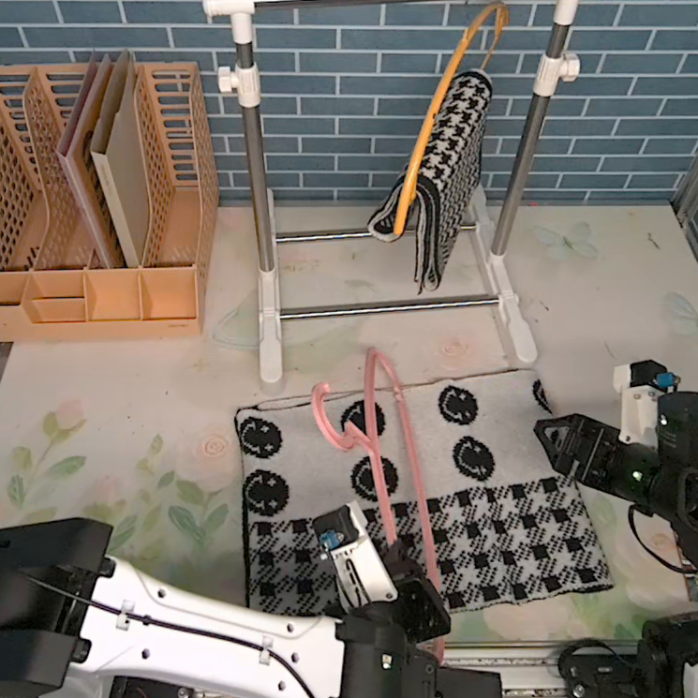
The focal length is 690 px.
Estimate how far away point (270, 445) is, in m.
0.91
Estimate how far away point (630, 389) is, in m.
0.74
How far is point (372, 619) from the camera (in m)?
0.51
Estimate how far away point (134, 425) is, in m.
0.96
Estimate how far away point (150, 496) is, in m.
0.90
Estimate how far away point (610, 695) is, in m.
0.75
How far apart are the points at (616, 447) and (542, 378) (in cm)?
29.0
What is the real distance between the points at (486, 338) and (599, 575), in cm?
36.4
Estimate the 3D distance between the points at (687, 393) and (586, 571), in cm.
28.8
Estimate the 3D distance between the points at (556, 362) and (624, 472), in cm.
33.6
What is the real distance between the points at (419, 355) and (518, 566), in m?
0.32
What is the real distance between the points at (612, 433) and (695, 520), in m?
0.13
